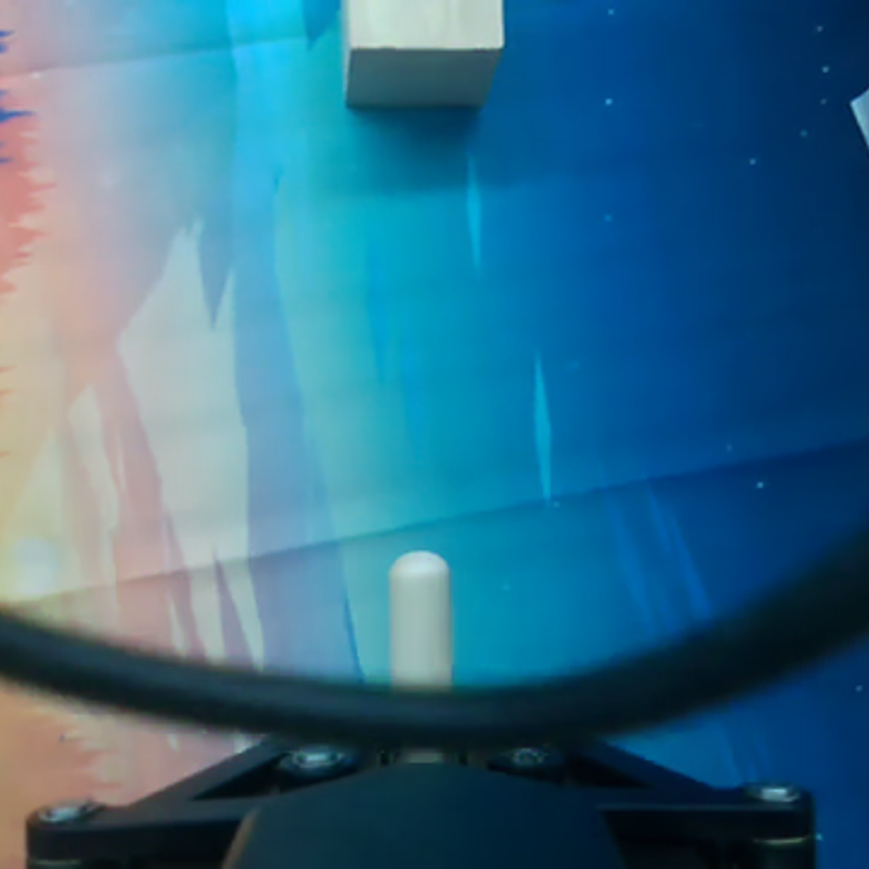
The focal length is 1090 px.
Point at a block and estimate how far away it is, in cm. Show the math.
Pixel: (421, 44)
Edges: (346, 54), (500, 54)
Size in pixels = 500 - 346 = 154 px
True size ≈ 5.9 cm
Distance from the camera = focal length · true size / size in pixels = 1090 · 5.9 / 154 = 41.8 cm
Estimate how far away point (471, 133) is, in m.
0.468
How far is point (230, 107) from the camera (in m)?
0.460
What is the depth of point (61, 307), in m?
0.445
